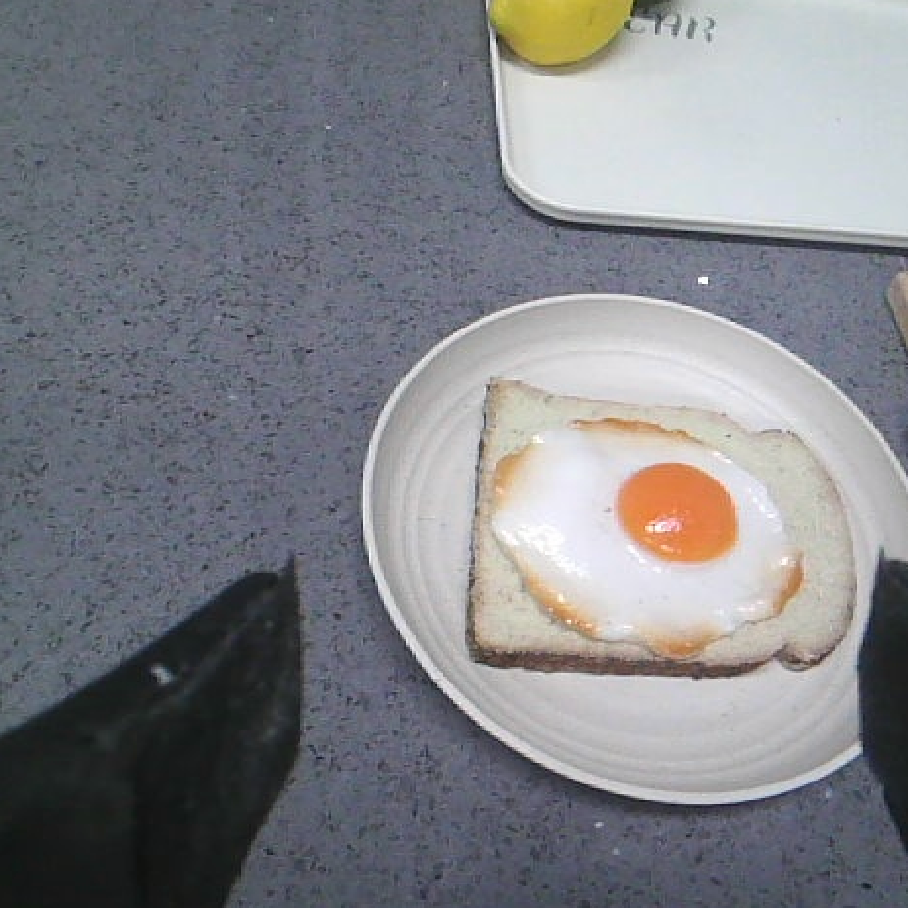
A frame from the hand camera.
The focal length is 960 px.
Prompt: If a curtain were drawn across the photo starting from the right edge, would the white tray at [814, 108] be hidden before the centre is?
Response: Yes.

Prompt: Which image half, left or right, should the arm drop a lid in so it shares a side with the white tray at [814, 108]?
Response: Right.

